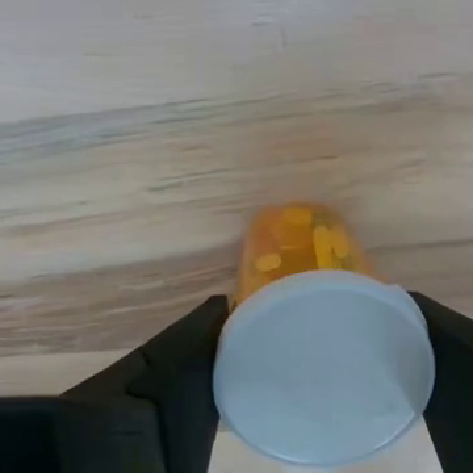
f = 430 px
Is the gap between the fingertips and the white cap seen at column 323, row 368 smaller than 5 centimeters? yes
